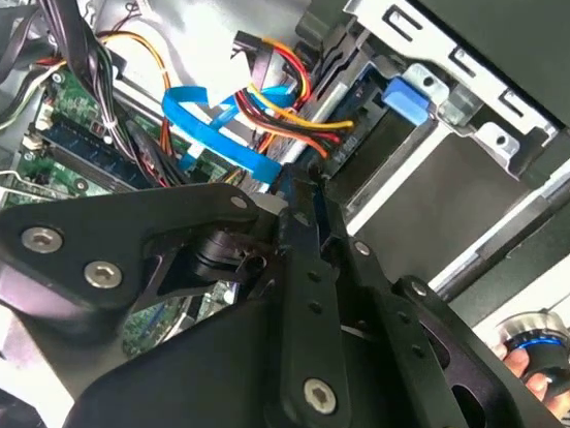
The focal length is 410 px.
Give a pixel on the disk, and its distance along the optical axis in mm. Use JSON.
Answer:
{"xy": [404, 98], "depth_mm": 140}

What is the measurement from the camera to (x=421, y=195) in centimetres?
25.8

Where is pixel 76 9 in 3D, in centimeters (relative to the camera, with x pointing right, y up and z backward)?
(-8.6, 8.5, -16.8)

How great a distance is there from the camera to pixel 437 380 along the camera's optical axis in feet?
0.26

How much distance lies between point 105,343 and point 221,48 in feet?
0.85

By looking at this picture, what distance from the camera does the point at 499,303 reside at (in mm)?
167

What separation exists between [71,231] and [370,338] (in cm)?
6.6

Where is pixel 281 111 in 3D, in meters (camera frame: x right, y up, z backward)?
(-0.001, 0.040, -0.158)

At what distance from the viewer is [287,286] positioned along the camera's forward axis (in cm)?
8.3

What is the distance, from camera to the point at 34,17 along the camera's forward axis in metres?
0.20

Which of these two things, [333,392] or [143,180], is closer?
[333,392]

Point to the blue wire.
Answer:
(208, 134)

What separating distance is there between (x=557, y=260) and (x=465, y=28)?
0.310 feet

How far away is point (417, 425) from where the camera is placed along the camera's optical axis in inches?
2.65

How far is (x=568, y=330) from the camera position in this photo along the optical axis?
0.41 metres

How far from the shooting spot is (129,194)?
91mm

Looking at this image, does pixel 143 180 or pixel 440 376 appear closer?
pixel 440 376

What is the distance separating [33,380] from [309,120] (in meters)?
0.13

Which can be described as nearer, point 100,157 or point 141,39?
point 141,39
